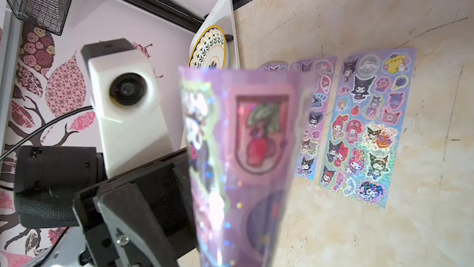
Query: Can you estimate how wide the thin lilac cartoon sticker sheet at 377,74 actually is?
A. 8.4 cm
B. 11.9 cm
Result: A. 8.4 cm
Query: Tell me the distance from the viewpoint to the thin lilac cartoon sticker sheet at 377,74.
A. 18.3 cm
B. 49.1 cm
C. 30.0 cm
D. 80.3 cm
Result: C. 30.0 cm
